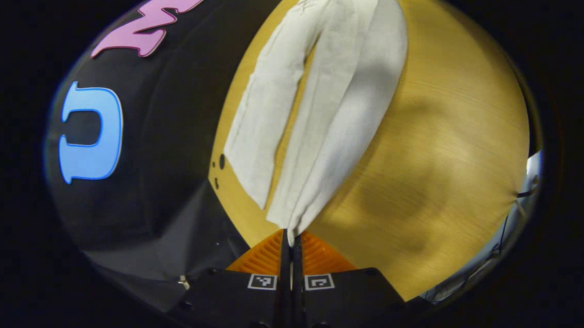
Where along the depth axis is the surface at (x=155, y=163), counting from the camera?
A) 8.6 cm
B) 14.5 cm
C) 41.8 cm
D) 24.6 cm
-> C)
Depth to the surface at (x=195, y=230), please.
A) 54.4 cm
B) 25.0 cm
C) 17.0 cm
D) 36.9 cm
-> A)
How long would a straight line from the surface at (x=218, y=247) to the surface at (x=183, y=240) be?
A) 49.3 cm
B) 15.7 cm
C) 27.8 cm
-> B)
From the camera, how far is the surface at (x=183, y=240)?
A) 104.4 cm
B) 11.2 cm
C) 23.6 cm
D) 49.6 cm
-> D)
